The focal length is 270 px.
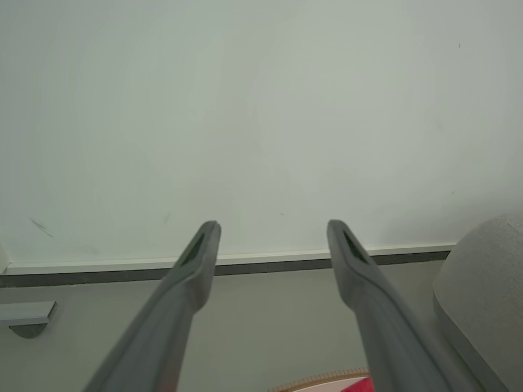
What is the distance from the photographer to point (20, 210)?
55.8cm

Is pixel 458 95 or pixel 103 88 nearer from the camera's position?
pixel 103 88

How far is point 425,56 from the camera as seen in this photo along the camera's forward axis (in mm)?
530

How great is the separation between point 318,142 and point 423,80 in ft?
0.831

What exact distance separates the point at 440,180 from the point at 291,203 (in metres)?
0.408

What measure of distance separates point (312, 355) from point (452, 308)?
12.09 inches

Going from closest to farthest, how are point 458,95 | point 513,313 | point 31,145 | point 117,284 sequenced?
1. point 513,313
2. point 31,145
3. point 458,95
4. point 117,284

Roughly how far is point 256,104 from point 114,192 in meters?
0.351

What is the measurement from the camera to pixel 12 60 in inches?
17.15

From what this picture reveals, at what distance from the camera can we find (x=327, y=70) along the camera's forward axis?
1.703 ft

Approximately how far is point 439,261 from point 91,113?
1007mm

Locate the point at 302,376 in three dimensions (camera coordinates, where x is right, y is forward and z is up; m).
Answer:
(0.081, 0.508, -0.361)

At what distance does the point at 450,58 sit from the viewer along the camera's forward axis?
0.538m

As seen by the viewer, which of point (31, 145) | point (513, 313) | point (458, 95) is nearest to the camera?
point (513, 313)

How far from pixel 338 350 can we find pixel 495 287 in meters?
0.325

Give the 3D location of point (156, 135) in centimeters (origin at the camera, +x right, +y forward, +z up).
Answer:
(-20.4, 53.0, 11.9)

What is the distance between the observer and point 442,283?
557mm

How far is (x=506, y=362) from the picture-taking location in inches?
16.01

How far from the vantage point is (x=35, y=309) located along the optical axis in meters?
0.511

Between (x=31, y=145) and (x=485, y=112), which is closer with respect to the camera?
(x=31, y=145)

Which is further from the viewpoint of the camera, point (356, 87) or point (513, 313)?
point (356, 87)

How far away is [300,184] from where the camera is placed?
63.2 cm

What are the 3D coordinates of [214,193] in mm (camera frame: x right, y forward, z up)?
(-105, 608, 6)
